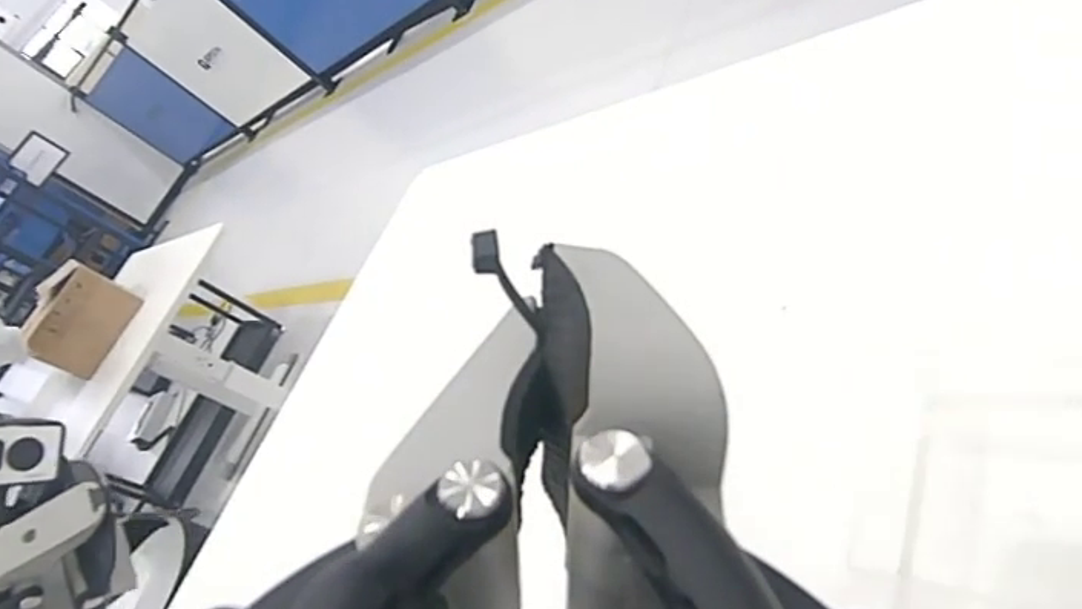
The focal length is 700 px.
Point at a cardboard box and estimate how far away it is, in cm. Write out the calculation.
Location: (79, 318)
Opposite edges: (52, 365), (102, 277)
Apparent size = √((102 − 52)² + (365 − 277)²) = 101 px
Actual size ≈ 23.1 cm
Distance from the camera = focal length × actual size ÷ apparent size = 700 × 23.1 ÷ 101 = 160.1 cm
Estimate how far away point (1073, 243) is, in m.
0.30
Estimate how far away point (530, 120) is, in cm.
218.6
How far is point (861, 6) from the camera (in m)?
1.50
